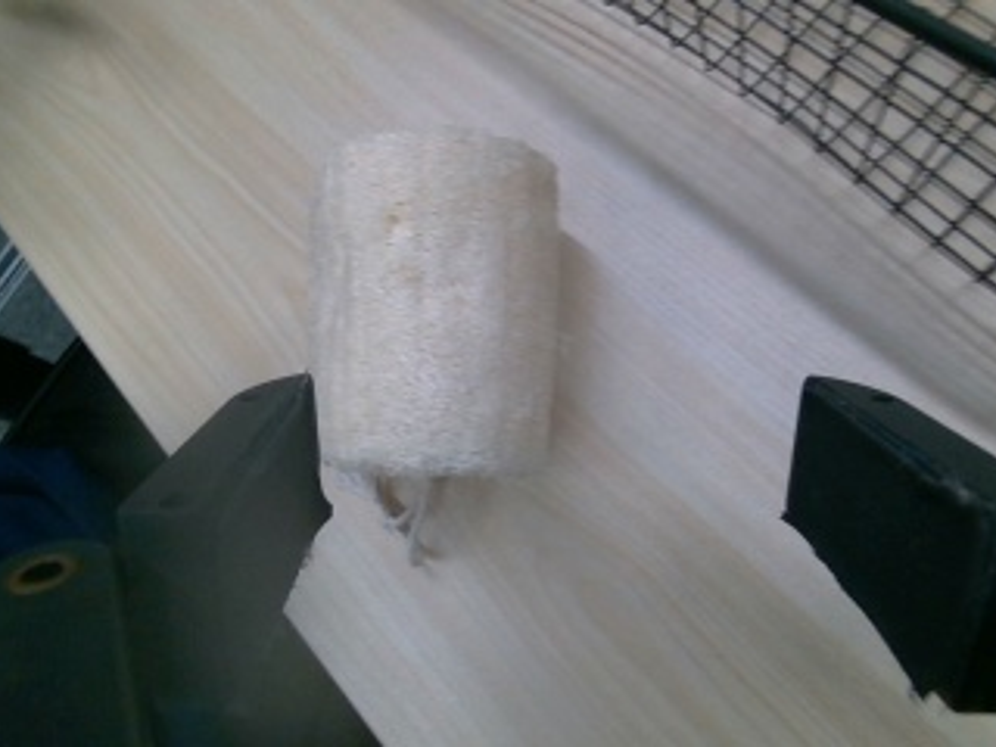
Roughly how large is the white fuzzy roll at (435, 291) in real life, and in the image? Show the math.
Physical size ≈ 7.6 cm
Edges: (435, 132), (435, 474)
Size in the image = 474 - 132 = 342 px
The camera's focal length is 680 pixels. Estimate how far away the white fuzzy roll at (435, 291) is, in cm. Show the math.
Depth = focal length * physical size / size in the image = 680 * 7.6 / 342 = 15.1 cm
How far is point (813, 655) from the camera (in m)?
0.163
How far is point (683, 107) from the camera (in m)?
0.197
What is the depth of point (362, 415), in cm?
15.0
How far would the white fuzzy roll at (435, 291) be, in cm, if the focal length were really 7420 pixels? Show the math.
Depth = focal length * physical size / size in the image = 7420 * 7.6 / 342 = 164.9 cm
